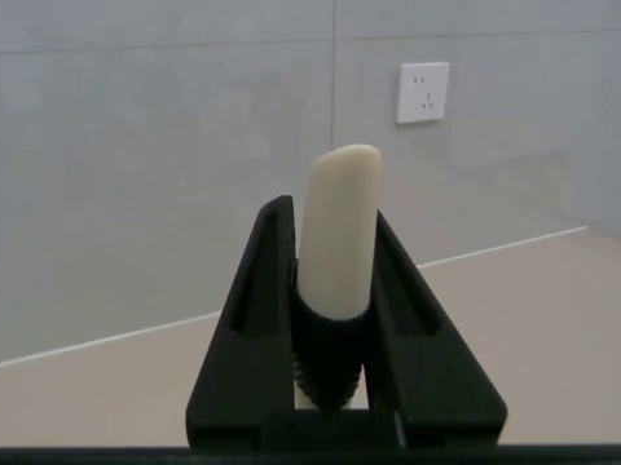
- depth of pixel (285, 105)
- Around 58.6 cm.
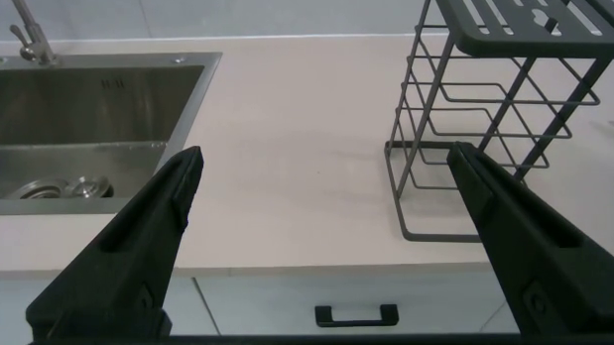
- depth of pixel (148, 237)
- Around 8.3 cm.
